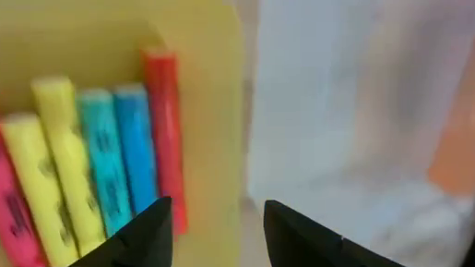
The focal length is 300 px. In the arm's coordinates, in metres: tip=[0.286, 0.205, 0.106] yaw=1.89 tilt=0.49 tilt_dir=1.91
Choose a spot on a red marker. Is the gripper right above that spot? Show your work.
Red marker: at (165, 129)
Where the gripper would land: (152, 155)
Offset right in the picture ≈ 0.009 m
Offset up in the picture ≈ 0.013 m
Picture right, in the arm's axes = (cos(yaw), sin(yaw)) = (cos(1.89), sin(1.89)) = (-0.314, 0.949)
Picture up, in the arm's axes = (-sin(yaw), cos(yaw)) = (-0.949, -0.314)
Move = offset right × picture right + offset up × picture up = 0.009 × (-0.314, 0.949) + 0.013 × (-0.949, -0.314) = (-0.015, 0.004) m
New position = tip + move = (0.286, 0.205) + (-0.015, 0.004) = (0.271, 0.209) m
Distance to move = √((-0.015)² + 0.004²) = 0.016 m
Lined up (within 0.02 m)? 0.016 < 0.02, so yes
